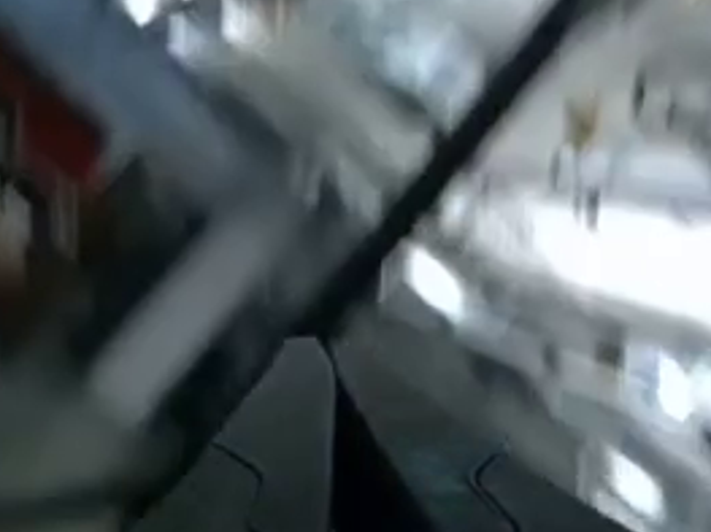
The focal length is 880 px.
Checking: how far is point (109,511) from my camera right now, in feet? I'd estimate 2.6 ft.
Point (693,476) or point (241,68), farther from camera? I think point (241,68).
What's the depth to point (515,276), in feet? Around 12.3 ft.
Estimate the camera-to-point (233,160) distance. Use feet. That's 14.8 ft.
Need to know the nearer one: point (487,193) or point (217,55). That's point (487,193).
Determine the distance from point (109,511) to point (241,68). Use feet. roughly 12.9 ft
